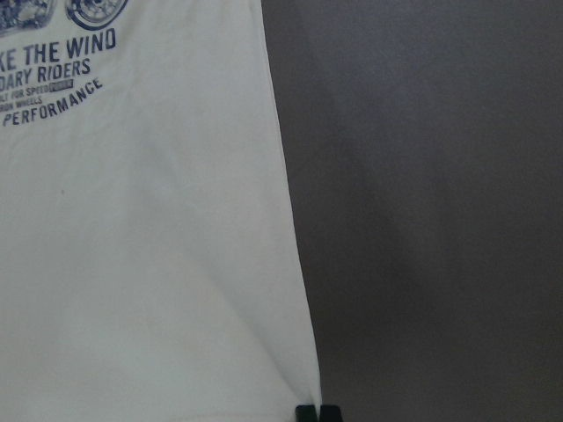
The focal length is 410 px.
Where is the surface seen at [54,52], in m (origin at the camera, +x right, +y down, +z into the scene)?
(-0.163, -0.112, 0.289)

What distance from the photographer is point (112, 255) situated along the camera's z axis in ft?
0.88

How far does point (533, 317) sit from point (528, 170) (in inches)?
3.46

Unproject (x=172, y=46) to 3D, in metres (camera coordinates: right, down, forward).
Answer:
(-0.078, -0.116, 0.288)

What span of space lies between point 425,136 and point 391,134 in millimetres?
21

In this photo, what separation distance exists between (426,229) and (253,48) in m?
0.17

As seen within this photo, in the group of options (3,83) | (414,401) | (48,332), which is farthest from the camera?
(3,83)

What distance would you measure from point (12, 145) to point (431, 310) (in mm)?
298

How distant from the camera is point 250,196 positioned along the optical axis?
10.35 inches

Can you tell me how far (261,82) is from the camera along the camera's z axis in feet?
0.92

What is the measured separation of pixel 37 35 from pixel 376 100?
244 millimetres

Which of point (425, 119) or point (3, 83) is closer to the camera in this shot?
point (425, 119)

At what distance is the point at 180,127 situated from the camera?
0.909ft

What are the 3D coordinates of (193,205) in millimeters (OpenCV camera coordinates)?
(-58, -3, 266)

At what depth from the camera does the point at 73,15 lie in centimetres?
29.4

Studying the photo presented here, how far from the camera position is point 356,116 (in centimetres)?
26.9

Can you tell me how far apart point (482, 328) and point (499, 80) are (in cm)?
15.6

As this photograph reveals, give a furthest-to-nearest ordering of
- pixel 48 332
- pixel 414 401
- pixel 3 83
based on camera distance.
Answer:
pixel 3 83 > pixel 48 332 > pixel 414 401

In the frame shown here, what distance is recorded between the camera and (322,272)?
25.3 cm

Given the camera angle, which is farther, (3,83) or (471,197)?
(3,83)

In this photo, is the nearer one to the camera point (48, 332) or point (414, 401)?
point (414, 401)

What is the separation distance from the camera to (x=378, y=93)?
0.27 m

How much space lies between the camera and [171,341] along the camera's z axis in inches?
9.98
